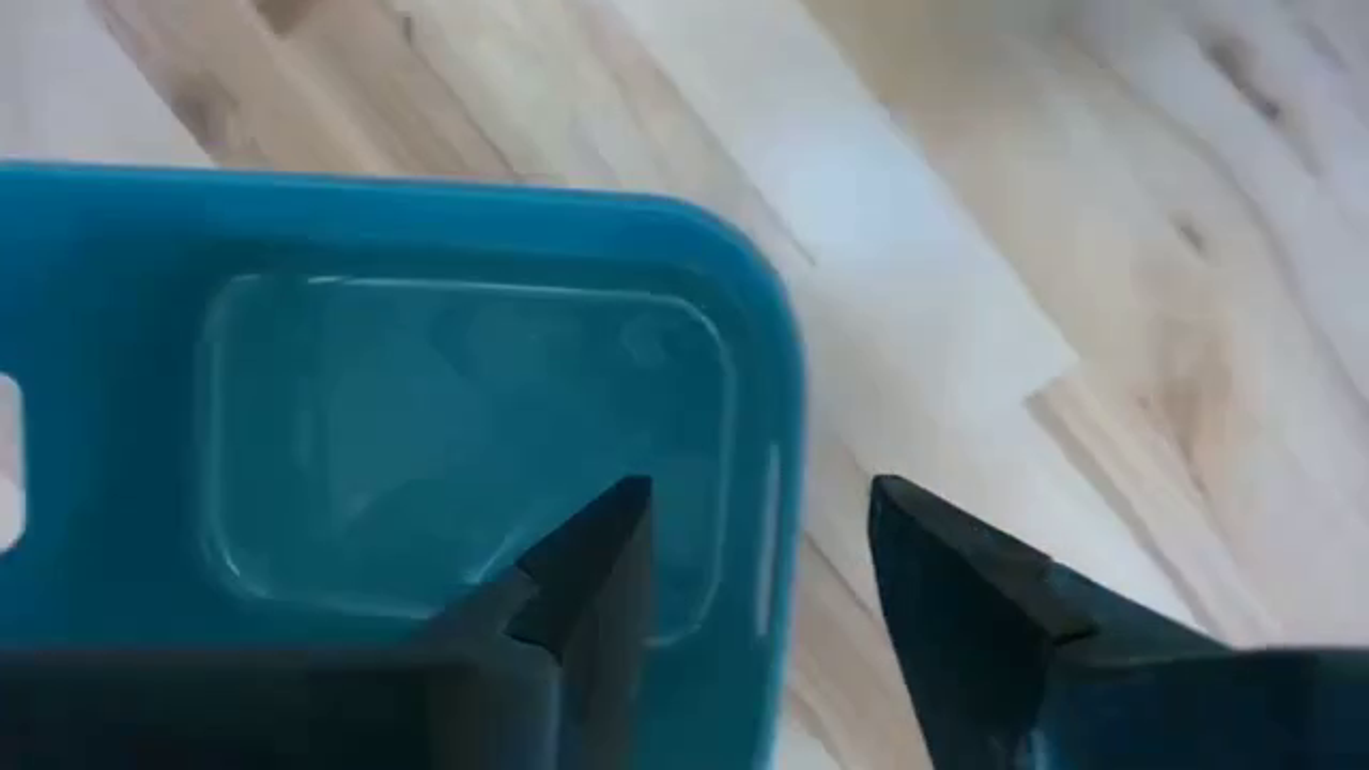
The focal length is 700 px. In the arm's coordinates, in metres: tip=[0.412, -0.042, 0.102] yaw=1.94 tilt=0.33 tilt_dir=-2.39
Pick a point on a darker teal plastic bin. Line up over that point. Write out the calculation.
Darker teal plastic bin: at (349, 371)
Going straight down, the gripper lands at: (774, 430)
Offset right in the picture ≈ -0.135 m
Offset up in the picture ≈ 0.018 m
Picture right, in the arm's axes = (cos(yaw), sin(yaw)) = (cos(1.94), sin(1.94)) = (-0.361, 0.933)
Picture up, in the arm's axes = (-sin(yaw), cos(yaw)) = (-0.933, -0.361)
Move = offset right × picture right + offset up × picture up = -0.135 × (-0.361, 0.933) + 0.018 × (-0.933, -0.361) = (0.032, -0.132) m
New position = tip + move = (0.412, -0.042) + (0.032, -0.132) = (0.444, -0.174) m
Distance to move = √(0.032² + (-0.132)²) = 0.136 m
Lined up before moving (within 0.02 m)? 0.136 ≥ 0.02, so no
